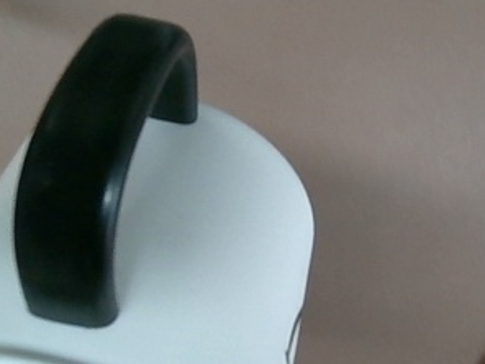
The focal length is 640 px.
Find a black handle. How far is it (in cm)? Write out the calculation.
Position in the image: (133, 71)
Edges: (38, 315), (156, 22)
Apparent size = √((156 - 38)² + (315 - 22)²) = 316 px
Physical size ≈ 5.7 cm
Distance from the camera = focal length · physical size / apparent size = 640 · 5.7 / 316 = 11.5 cm
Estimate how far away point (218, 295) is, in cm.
13.2
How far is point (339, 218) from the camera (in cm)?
52.1
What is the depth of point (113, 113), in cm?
10.4
